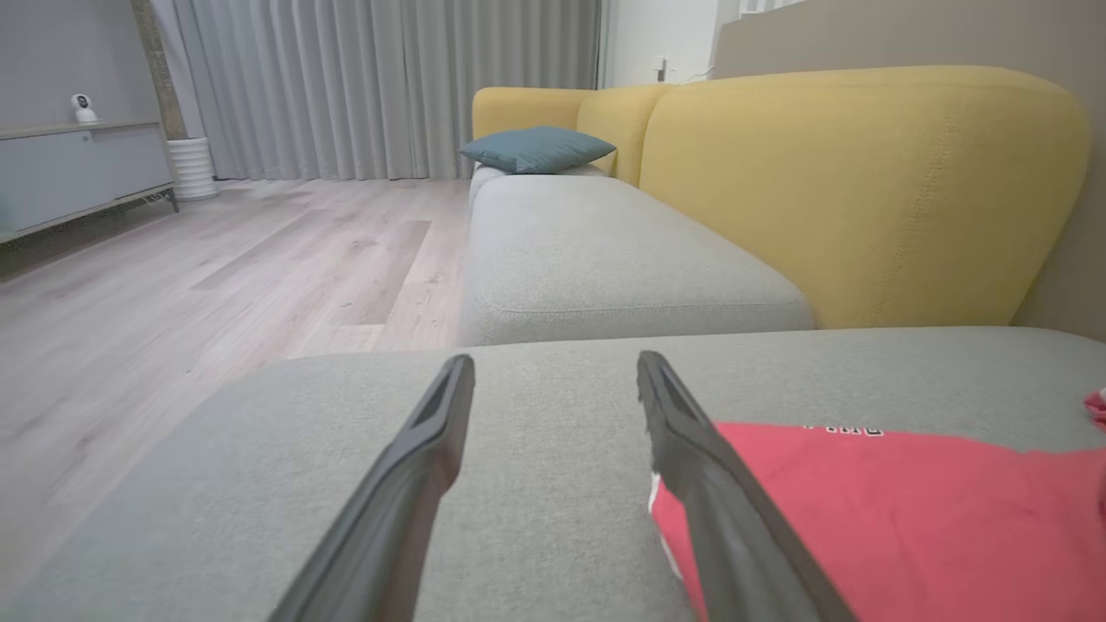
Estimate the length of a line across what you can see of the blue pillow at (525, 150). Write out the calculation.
True size: about 64.4 cm
Endpoints: (460, 150), (613, 150)
Apparent size = 613 - 460 = 153 px
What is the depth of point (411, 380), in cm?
38.4
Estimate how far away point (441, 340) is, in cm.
116.2
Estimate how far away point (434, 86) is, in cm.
321.2
